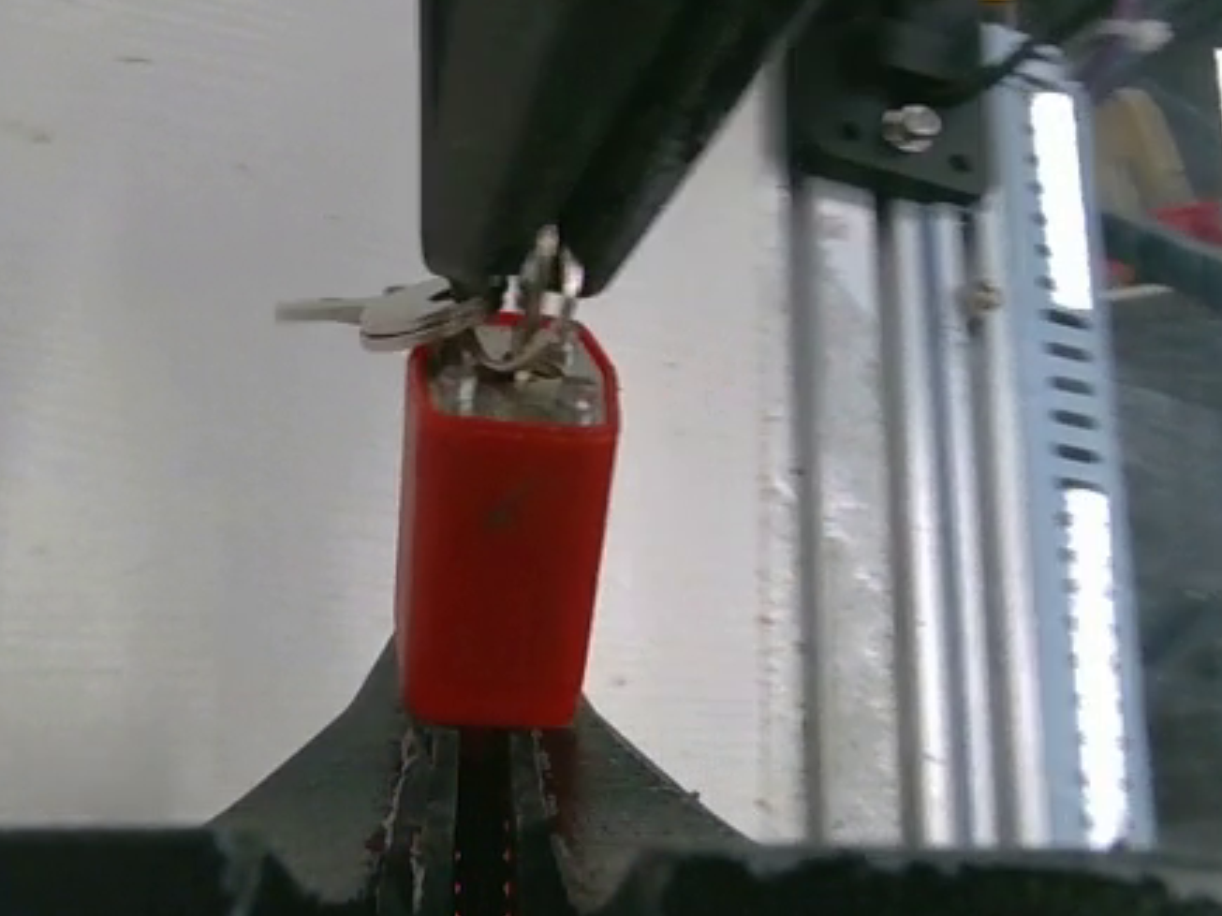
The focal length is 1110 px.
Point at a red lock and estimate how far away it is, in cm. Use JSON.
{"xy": [504, 456], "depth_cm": 9.1}
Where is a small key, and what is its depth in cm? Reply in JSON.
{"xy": [411, 316], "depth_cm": 10.4}
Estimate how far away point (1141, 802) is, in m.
0.31
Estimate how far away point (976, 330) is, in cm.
33.0
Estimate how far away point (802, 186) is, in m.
0.32
